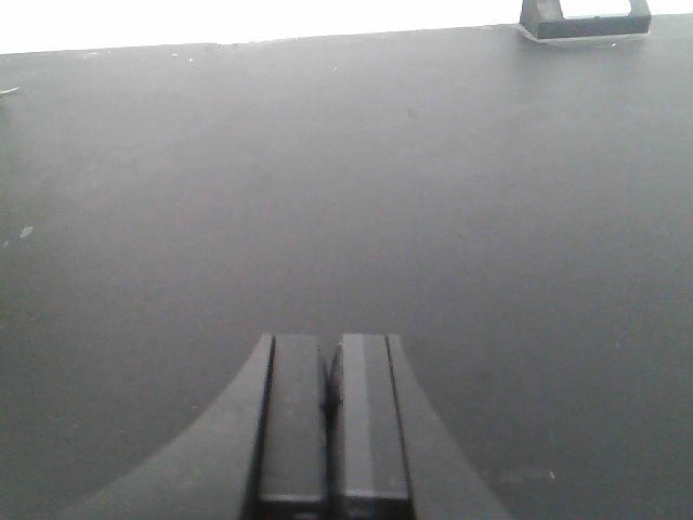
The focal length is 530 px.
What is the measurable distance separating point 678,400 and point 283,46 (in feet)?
2.403

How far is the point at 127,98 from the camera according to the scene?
0.650 metres

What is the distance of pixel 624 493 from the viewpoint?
222 millimetres

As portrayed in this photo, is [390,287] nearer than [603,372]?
No

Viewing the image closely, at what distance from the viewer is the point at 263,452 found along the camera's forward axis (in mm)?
82

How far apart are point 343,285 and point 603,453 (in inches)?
6.37

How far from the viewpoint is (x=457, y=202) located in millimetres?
401

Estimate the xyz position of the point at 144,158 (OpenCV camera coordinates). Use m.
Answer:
(-0.178, -0.073, 0.504)

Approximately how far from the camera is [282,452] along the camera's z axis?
8.2cm

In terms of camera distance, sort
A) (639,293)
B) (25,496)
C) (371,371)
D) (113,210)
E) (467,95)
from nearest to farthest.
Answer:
1. (371,371)
2. (25,496)
3. (639,293)
4. (113,210)
5. (467,95)

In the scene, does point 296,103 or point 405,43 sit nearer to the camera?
point 296,103

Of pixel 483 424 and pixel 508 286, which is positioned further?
pixel 508 286

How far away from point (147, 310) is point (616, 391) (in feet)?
0.853

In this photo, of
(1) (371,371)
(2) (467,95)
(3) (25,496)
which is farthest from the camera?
(2) (467,95)

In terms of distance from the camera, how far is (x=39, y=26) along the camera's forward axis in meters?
0.838

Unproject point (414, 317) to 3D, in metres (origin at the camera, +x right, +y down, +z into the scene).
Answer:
(0.046, 0.047, 0.308)

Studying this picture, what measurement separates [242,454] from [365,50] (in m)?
0.765

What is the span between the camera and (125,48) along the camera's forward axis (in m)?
0.854

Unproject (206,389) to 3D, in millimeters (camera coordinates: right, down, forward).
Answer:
(-66, 80, 278)

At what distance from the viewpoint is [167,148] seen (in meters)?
0.519

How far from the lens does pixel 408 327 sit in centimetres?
30.3

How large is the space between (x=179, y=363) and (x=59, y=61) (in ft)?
2.271

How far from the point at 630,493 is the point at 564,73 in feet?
1.729
